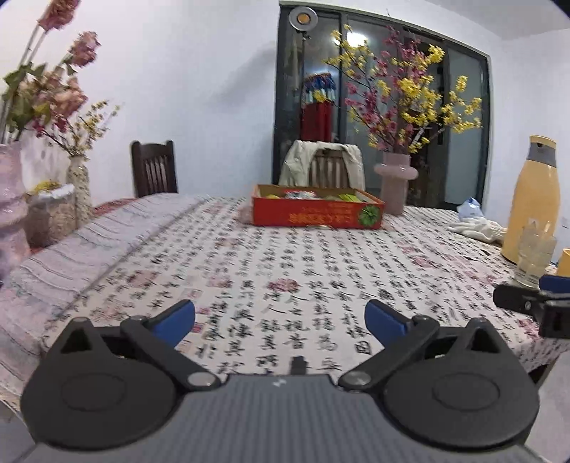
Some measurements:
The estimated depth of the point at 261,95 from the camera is 195 centimeters.
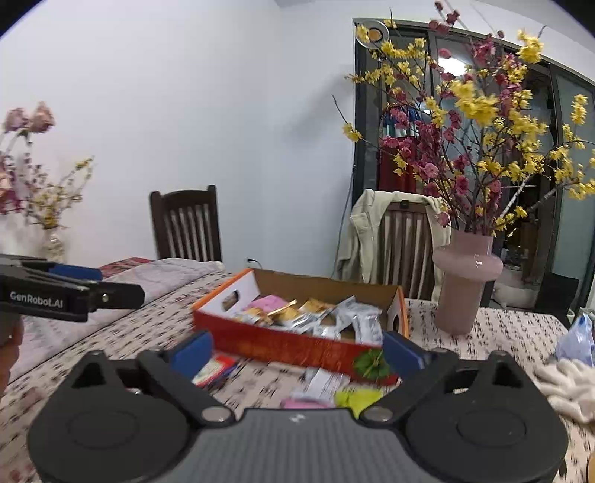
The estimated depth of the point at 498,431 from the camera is 4 centimeters.
